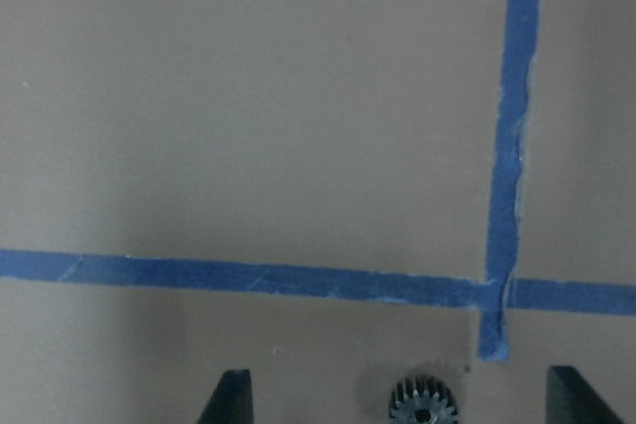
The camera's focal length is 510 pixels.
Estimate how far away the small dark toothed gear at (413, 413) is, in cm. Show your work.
Actual span: about 2.2 cm
Opposite edges: (389, 413), (457, 413)
Span in pixels = 457 - 389 = 68 px
Depth = focal length * actual span / span in pixels = 510 * 2.2 / 68 = 16.5 cm
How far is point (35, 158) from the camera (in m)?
0.167
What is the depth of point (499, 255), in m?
0.164
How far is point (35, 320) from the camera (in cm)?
17.4
